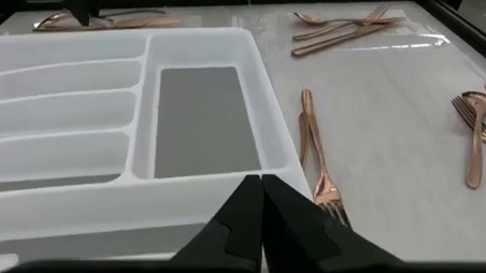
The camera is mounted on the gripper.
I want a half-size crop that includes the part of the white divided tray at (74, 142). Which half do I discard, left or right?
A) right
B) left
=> A) right
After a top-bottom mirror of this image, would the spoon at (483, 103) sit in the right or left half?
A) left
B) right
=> B) right
